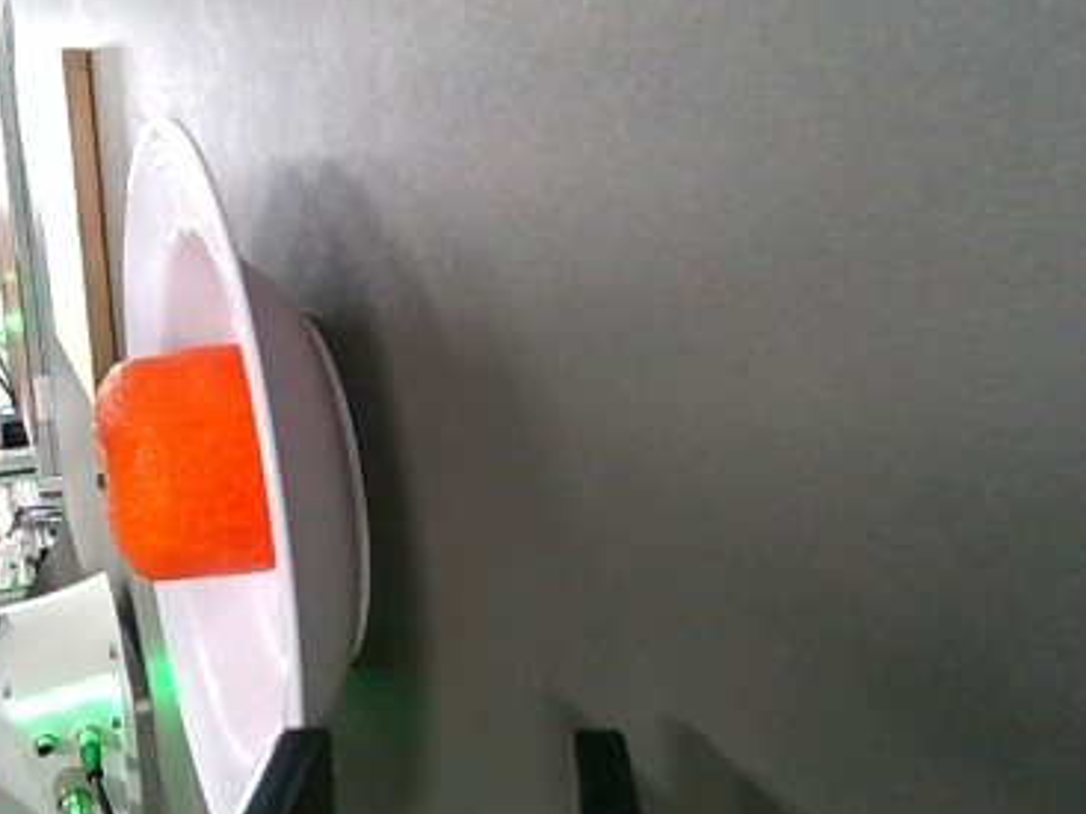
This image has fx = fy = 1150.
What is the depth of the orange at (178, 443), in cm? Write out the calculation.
Physical span ≈ 6.2 cm
Opposite edges: (165, 352), (199, 578)
Span in pixels = √((199 - 165)² + (578 - 352)²) = 229 px
Distance from the camera = focal length × physical span / span in pixels = 1150 × 6.2 / 229 = 31.1 cm
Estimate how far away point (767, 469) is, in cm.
14.4
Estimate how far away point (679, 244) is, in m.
0.156
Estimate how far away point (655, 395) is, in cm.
16.5
